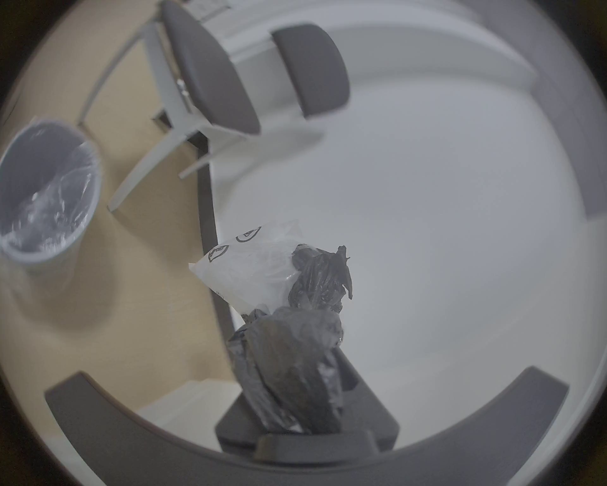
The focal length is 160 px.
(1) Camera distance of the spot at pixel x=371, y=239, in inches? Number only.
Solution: 20
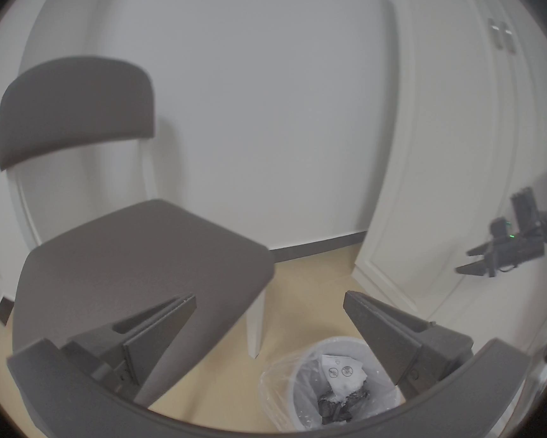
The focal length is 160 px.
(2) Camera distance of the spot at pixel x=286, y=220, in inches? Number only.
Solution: 29
